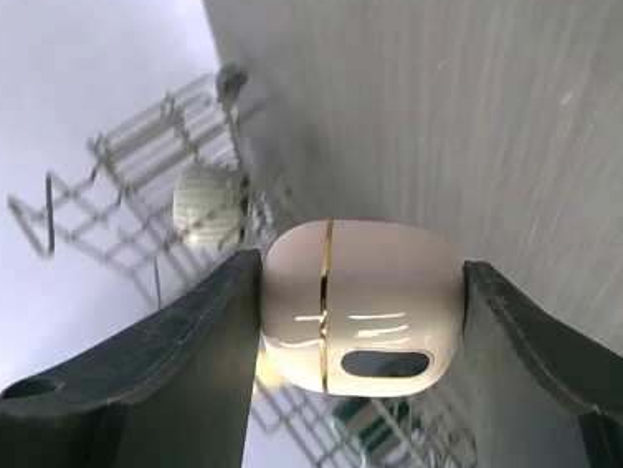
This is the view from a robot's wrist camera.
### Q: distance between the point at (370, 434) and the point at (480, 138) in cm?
About 51.4 cm

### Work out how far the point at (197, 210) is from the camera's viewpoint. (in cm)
About 72.8 cm

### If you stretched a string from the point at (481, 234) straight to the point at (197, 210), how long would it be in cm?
About 37.3 cm

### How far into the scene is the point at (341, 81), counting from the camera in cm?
About 48.8 cm

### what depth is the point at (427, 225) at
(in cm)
About 51.8 cm

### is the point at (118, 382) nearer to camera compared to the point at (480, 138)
Yes

